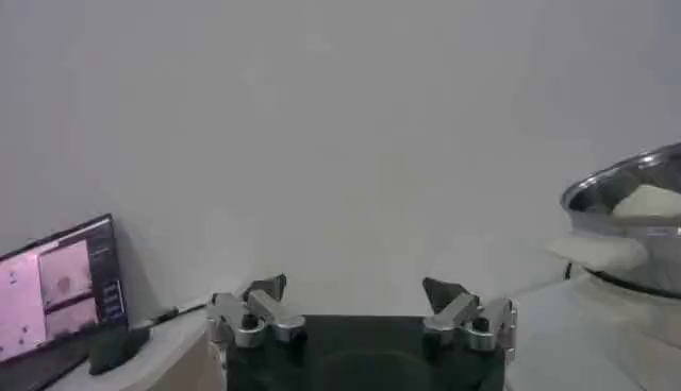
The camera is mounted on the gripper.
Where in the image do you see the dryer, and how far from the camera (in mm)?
The camera can't see the dryer from here.
How far away from the viewer does the spot at pixel (545, 279) sit?
Approximately 672 millimetres.
In this picture, how far from the camera is the spot at pixel (555, 134)?
Approximately 641 millimetres.
The monitor — depth?
Approximately 753 millimetres.
